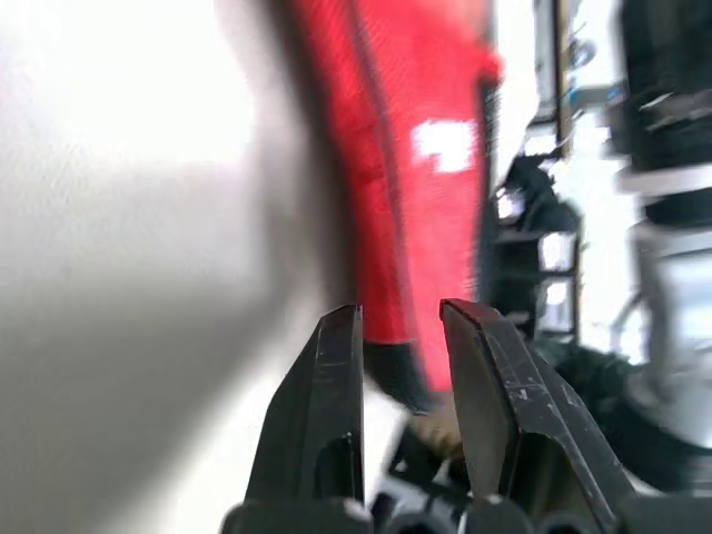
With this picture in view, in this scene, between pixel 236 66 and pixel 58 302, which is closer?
pixel 58 302

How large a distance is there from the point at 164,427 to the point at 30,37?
76 millimetres

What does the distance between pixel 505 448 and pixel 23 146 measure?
0.287 ft

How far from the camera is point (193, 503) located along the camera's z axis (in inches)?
3.88

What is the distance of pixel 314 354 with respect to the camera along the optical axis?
7.7 cm

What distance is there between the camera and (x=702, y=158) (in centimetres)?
19.3

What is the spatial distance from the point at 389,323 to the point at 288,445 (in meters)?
0.077

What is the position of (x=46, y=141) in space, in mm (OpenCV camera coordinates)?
(-51, -21, 68)

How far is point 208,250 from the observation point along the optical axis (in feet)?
0.325

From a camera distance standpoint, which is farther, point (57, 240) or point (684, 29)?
point (684, 29)

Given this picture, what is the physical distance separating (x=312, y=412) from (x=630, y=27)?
216 millimetres

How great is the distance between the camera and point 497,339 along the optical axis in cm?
7.8

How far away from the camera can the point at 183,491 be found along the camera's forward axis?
3.78 inches

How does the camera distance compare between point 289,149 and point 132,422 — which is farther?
point 289,149

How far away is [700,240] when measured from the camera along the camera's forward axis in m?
0.207

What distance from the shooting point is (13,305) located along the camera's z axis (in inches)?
2.66

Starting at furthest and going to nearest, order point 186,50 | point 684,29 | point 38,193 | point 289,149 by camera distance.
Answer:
point 684,29 > point 289,149 > point 186,50 > point 38,193

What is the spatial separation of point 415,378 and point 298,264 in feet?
0.183

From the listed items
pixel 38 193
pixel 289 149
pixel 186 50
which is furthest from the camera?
pixel 289 149

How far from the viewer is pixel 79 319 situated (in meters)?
0.076

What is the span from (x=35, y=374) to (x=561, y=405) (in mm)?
86

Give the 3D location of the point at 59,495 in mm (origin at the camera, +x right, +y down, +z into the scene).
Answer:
(-54, 41, 76)

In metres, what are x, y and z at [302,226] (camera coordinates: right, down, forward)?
(-0.016, -0.013, 0.127)
